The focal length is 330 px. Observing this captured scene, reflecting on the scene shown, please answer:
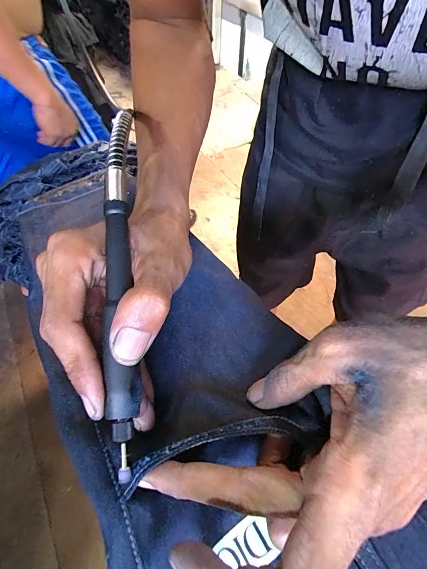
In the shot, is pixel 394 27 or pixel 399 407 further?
pixel 394 27

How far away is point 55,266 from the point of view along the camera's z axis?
0.171 meters

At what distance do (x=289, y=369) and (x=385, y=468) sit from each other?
0.061 meters

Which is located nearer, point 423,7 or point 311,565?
point 311,565

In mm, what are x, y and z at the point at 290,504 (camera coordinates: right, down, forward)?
(32, 92, 136)

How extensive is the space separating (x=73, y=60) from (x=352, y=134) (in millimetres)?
1662

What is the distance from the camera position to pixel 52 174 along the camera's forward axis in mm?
595

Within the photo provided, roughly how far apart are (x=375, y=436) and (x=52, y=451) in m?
1.253

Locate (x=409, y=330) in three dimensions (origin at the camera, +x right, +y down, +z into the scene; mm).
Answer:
(84, 20, 141)

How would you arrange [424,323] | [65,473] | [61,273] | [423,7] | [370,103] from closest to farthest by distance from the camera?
[424,323]
[61,273]
[423,7]
[370,103]
[65,473]

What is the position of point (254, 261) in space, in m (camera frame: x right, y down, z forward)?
(0.081, -0.045, 0.640)

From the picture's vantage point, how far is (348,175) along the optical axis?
1.383ft

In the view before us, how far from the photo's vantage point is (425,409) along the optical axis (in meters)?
0.126

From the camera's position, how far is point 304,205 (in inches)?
19.71

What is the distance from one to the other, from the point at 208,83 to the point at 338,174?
20.7 centimetres

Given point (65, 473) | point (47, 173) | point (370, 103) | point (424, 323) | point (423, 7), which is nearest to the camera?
point (424, 323)

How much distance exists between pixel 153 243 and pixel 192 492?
0.428 feet

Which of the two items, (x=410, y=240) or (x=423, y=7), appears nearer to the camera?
(x=423, y=7)

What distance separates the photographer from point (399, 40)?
0.223m

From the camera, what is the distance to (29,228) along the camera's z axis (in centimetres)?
31.1

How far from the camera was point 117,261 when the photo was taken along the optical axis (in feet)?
0.599

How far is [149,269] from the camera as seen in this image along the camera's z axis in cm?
17.4

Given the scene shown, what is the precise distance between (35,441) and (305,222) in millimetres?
1152
